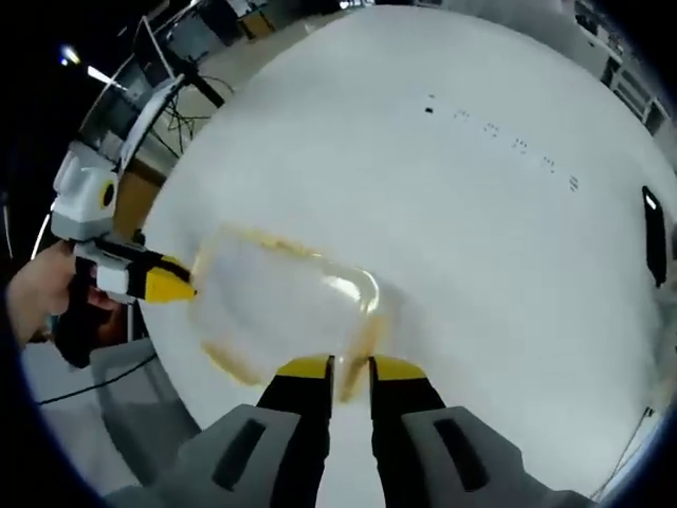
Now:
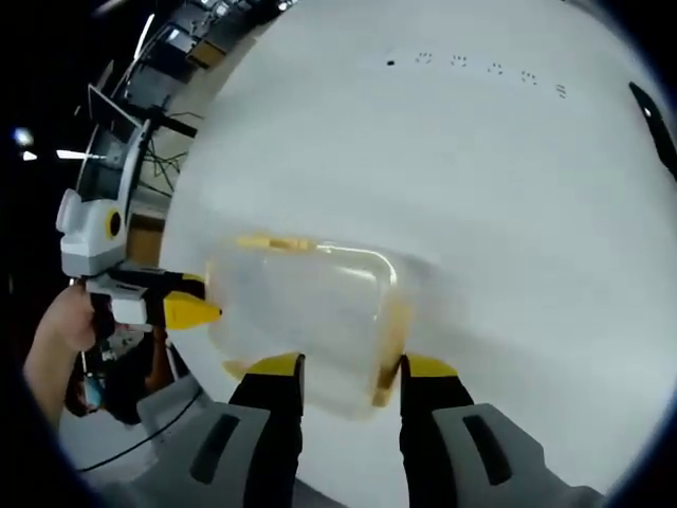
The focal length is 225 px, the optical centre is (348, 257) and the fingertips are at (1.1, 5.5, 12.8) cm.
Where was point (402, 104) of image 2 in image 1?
[423, 150]
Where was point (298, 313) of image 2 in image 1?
[279, 308]
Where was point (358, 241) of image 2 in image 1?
[348, 259]
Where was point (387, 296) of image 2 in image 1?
[367, 314]
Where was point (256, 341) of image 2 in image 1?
[231, 326]
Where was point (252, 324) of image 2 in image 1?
[231, 308]
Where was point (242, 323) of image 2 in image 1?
[219, 307]
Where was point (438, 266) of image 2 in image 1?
[415, 299]
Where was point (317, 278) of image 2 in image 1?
[302, 282]
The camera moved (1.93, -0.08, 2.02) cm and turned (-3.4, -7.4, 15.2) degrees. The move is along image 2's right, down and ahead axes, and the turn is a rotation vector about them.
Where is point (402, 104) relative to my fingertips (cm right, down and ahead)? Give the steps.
In image 1: (423, 150)
Lens distortion: too large to triangulate
Depth ~ 18.1 cm
Right of the camera ~ 5.4 cm
Down from the camera ~ -15.3 cm
Offset = (right, down, depth) - fingertips = (5.4, -15.3, 18.1) - (1.1, 5.5, 12.8) = (4.3, -20.8, 5.3) cm
Would the fingertips close on that exact spot? no
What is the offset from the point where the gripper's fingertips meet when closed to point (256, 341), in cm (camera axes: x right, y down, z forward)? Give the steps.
In image 1: (231, 326)
Lens distortion: too large to triangulate
Depth ~ 22.8 cm
Right of the camera ~ -10.4 cm
Down from the camera ~ 9.5 cm
Offset = (right, down, depth) - fingertips = (-10.4, 9.5, 22.8) - (1.1, 5.5, 12.8) = (-11.5, 4.0, 10.0) cm
Would the fingertips close on that exact spot? no
